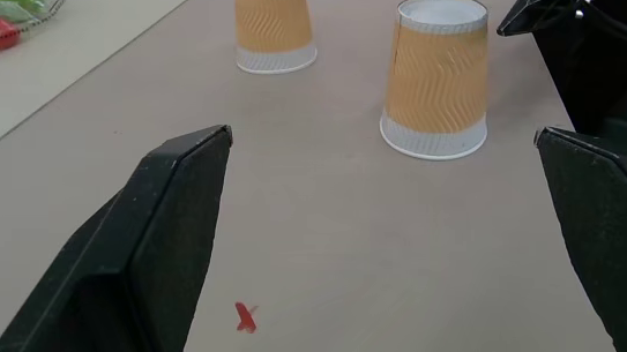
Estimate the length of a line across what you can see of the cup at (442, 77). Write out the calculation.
True size ≈ 5.8 cm
Edges: (389, 77), (486, 77)
Size in the image = 486 - 389 = 97 px
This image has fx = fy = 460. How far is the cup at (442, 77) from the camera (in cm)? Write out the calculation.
Distance = focal length × true size / size in the image = 460 × 5.8 / 97 = 27.5 cm
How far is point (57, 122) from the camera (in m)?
0.332
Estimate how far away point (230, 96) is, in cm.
35.5
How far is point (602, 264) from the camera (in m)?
0.076
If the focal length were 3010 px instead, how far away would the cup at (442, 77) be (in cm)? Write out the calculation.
Distance = focal length × true size / size in the image = 3010 × 5.8 / 97 = 180.0 cm
